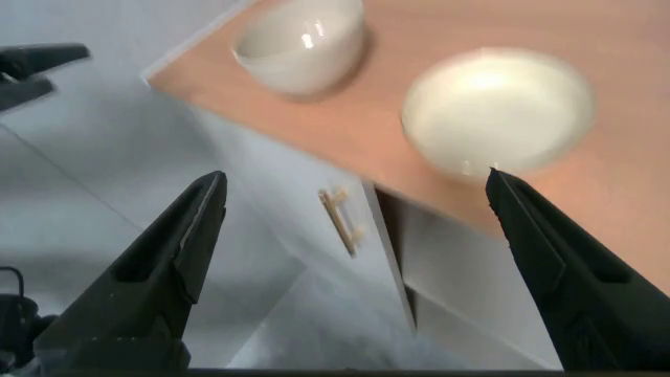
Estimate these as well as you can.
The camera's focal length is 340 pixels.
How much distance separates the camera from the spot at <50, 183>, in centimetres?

55.2 centimeters

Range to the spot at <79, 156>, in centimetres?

56.3 centimeters

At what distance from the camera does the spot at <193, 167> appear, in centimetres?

70.7 centimeters

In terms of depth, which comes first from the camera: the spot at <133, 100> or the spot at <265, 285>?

the spot at <133, 100>

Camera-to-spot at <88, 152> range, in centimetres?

57.1 centimeters

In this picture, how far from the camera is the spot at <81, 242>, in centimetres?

61.8 centimeters

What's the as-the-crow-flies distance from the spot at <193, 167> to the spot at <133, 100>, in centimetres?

17.2 centimeters

